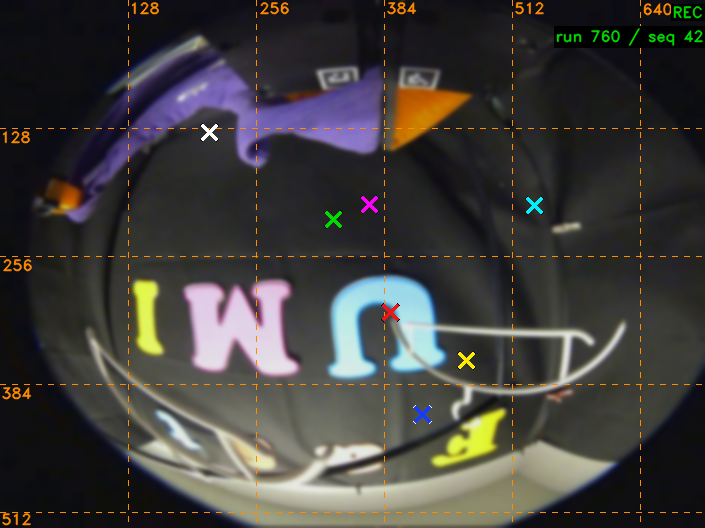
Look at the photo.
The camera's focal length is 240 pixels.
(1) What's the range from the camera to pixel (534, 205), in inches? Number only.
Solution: 24.4
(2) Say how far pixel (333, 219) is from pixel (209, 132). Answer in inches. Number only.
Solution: 27.9
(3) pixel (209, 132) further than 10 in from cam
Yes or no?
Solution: yes
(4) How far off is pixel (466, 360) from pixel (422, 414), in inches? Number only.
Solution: 9.4
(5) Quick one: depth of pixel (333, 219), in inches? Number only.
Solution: 24.0
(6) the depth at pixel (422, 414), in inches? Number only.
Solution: 21.9
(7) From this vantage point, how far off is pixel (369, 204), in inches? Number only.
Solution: 24.2
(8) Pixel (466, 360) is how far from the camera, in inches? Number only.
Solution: 22.5
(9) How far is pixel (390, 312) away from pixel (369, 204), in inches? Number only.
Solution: 13.0
